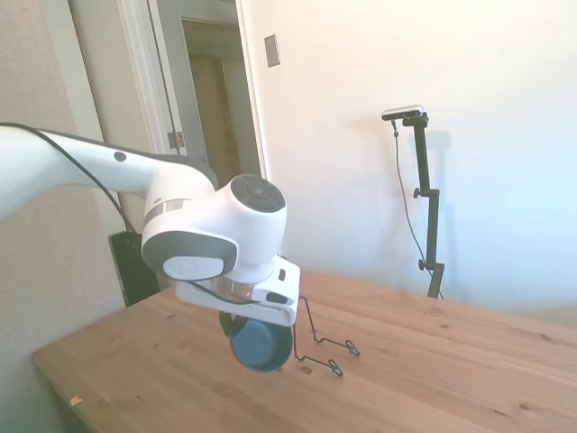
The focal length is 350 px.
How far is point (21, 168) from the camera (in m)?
0.341
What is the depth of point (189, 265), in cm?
40.9
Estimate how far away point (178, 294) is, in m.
0.560
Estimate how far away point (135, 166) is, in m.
0.450
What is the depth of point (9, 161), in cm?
32.8
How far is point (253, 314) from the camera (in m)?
0.565
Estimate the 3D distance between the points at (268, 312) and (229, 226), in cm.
20.8
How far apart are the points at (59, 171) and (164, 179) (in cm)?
11.3
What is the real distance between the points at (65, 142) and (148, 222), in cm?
12.5
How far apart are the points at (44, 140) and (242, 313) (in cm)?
35.7
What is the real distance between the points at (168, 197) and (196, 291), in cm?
18.7
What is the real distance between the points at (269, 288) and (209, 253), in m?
0.125
